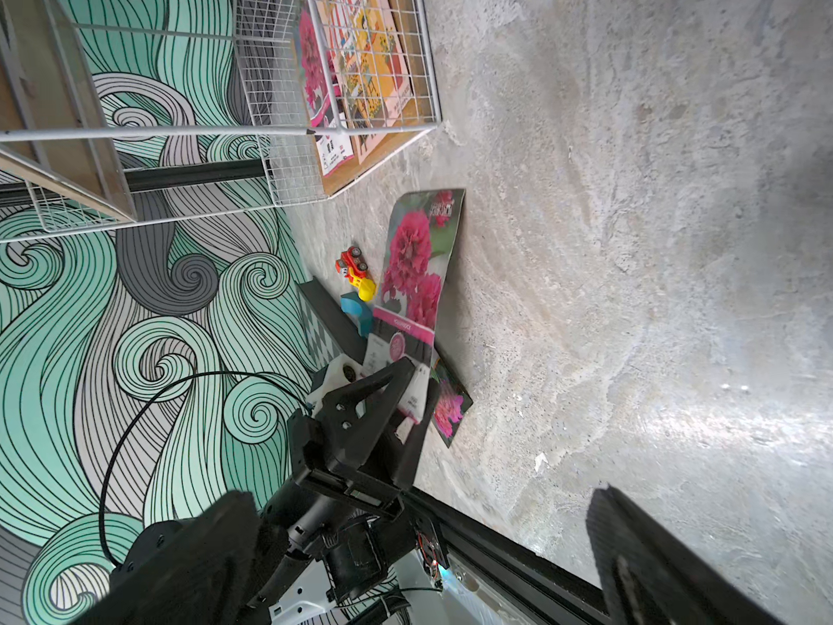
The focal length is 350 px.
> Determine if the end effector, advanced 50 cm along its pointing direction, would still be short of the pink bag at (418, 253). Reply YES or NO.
NO
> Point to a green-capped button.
I can't find the green-capped button in this picture.
